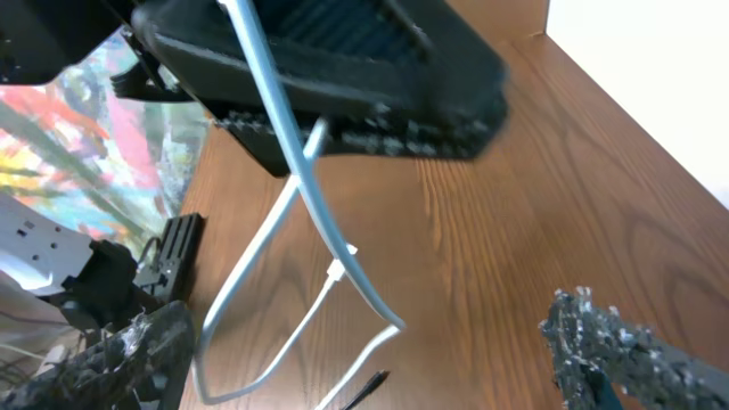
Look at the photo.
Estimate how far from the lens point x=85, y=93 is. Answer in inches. 35.1 inches
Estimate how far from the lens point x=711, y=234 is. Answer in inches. 17.0 inches
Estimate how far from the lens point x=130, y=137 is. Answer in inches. 38.6 inches
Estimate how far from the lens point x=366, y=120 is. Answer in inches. 3.1 inches
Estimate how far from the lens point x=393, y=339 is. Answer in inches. 17.3 inches
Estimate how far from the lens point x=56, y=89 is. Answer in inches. 34.5 inches
